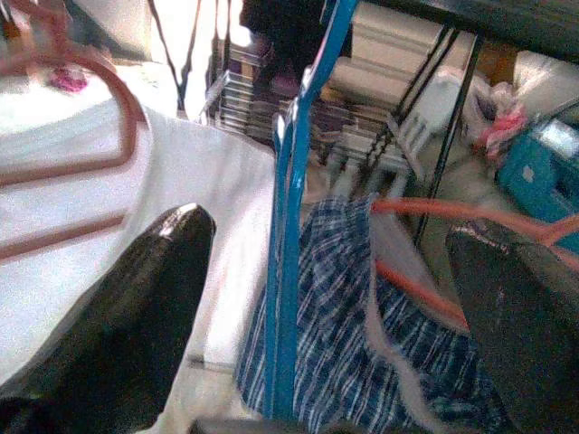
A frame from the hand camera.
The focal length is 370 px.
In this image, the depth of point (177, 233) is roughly 3.3 inches.
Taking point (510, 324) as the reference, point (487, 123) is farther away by 45.1 inches.
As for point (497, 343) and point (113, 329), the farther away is point (497, 343).
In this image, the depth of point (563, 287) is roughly 2.6 inches.
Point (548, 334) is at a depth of 2.6 inches.
